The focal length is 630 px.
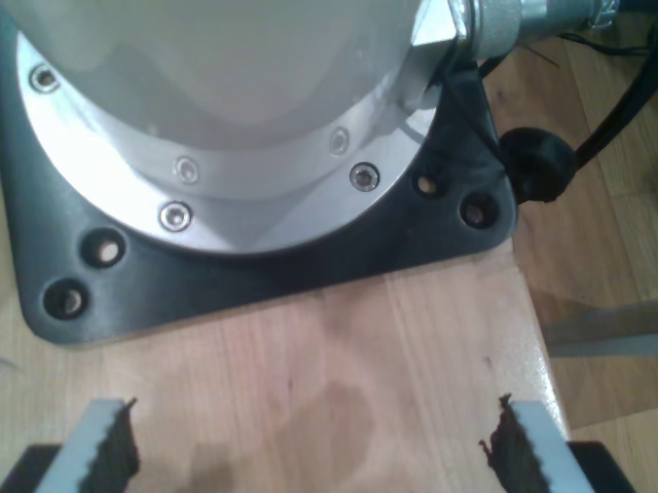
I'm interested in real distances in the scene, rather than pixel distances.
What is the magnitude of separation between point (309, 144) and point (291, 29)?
5.2 cm

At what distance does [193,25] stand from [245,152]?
50 mm

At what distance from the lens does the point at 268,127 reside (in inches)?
5.13

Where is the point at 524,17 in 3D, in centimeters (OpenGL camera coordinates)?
(5.0, 6.0, -16.1)

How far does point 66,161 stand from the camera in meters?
0.171

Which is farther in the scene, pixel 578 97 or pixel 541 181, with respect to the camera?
pixel 578 97

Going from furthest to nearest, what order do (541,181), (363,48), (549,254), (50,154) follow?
(549,254), (541,181), (50,154), (363,48)

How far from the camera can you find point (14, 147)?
0.591ft

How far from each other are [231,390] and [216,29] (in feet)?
0.370

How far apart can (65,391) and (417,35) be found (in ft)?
0.436

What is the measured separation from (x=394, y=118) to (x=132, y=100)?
8.5 cm

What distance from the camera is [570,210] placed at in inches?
42.08

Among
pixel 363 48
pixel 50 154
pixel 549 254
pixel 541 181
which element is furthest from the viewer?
pixel 549 254

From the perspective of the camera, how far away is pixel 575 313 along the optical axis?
1040 mm

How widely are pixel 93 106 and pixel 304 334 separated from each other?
0.087 m

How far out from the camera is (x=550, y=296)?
1040mm

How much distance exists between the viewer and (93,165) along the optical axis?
17.2 centimetres

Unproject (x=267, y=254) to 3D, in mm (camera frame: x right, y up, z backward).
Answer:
(-17, -1, -175)

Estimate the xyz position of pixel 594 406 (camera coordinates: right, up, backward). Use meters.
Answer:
(0.410, -0.241, -0.981)

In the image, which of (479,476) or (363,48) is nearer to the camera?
(363,48)

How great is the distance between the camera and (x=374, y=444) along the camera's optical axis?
18.1cm

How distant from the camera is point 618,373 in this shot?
991 mm

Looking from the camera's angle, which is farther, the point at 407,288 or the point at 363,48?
the point at 407,288
